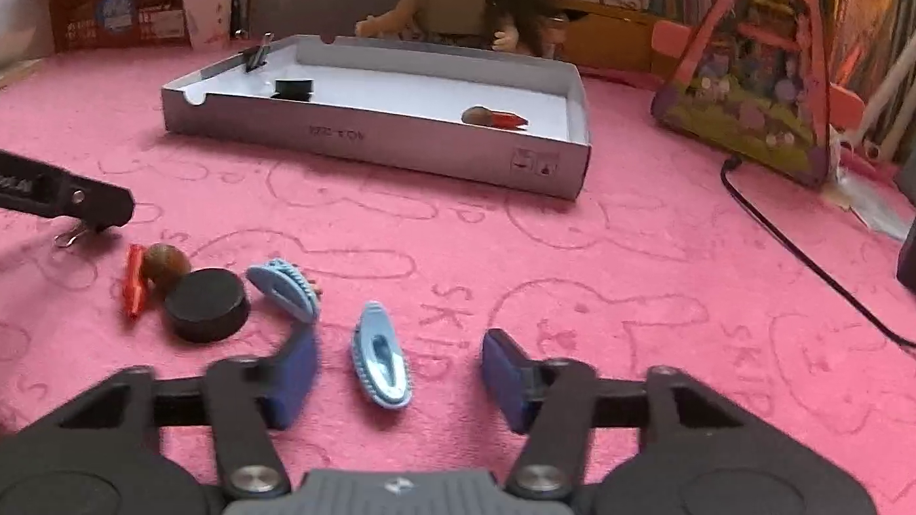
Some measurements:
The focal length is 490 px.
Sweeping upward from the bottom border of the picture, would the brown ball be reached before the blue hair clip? no
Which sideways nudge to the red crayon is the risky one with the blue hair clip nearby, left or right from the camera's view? right
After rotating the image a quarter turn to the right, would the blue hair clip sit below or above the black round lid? below
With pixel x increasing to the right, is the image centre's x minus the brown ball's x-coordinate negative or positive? positive
